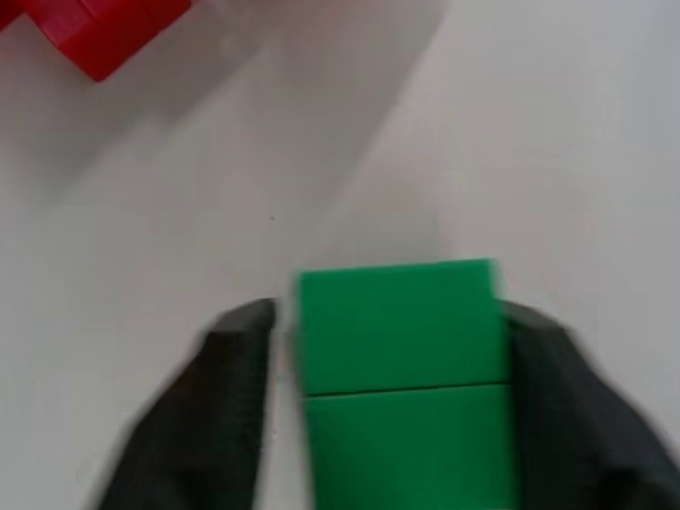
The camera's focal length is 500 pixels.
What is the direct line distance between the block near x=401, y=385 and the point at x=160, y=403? The distance from the block near x=401, y=385 to the point at x=160, y=403 is 3.7 cm.
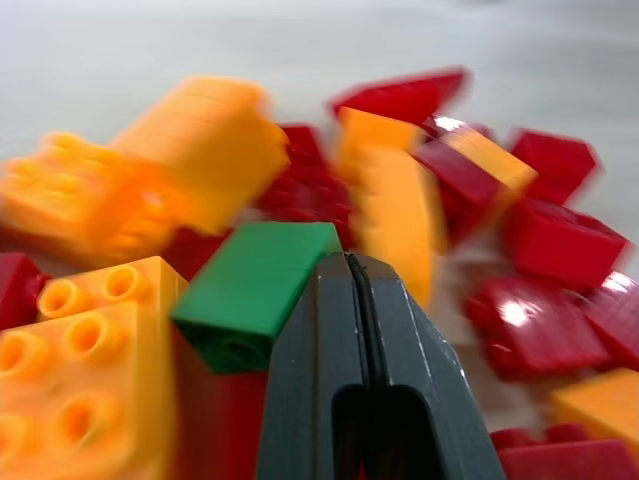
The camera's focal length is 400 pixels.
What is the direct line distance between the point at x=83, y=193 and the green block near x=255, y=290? The distance from the point at x=83, y=193 to the green block near x=255, y=290 is 6.5 cm.
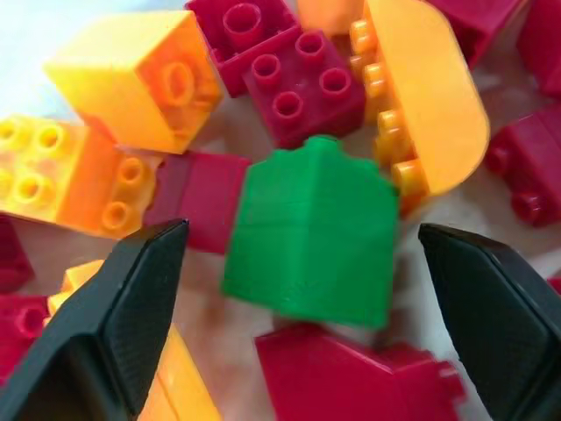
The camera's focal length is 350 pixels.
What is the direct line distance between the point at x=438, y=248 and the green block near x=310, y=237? The distance from the point at x=438, y=248 to the green block near x=310, y=237 is 3.5 cm.
